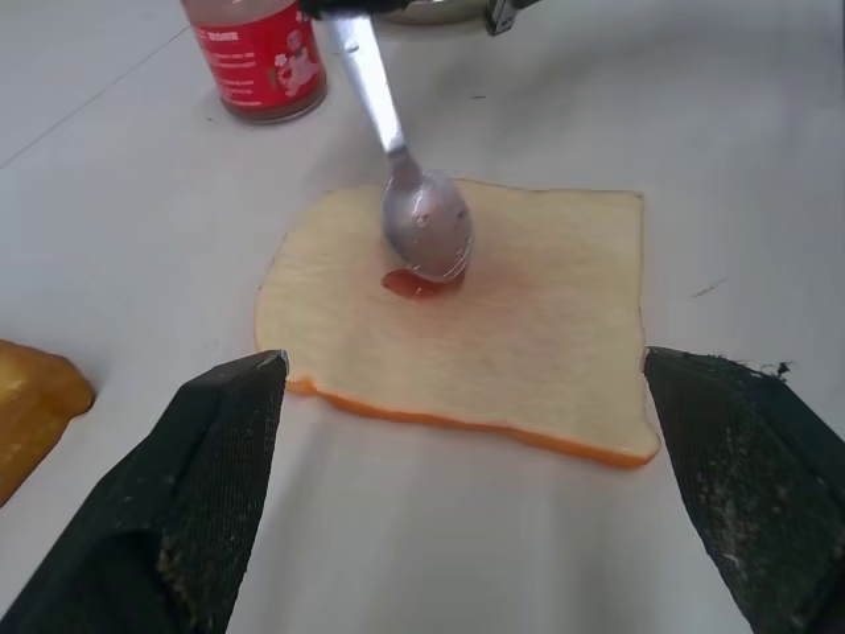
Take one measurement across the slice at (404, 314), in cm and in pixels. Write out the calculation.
Actual size ≈ 13.4 cm
Opposite edges: (256, 304), (641, 330)
Size in the image = √((641 − 256)² + (330 − 304)²) = 386 px
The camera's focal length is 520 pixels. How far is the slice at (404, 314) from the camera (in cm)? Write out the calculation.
Distance from the camera = focal length × actual size / size in the image = 520 × 13.4 / 386 = 18.1 cm
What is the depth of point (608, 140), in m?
0.244
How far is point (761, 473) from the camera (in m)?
0.068
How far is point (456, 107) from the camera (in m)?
0.271
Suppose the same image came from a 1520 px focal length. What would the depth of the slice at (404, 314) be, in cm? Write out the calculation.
Distance from the camera = focal length × actual size / size in the image = 1520 × 13.4 / 386 = 52.8 cm
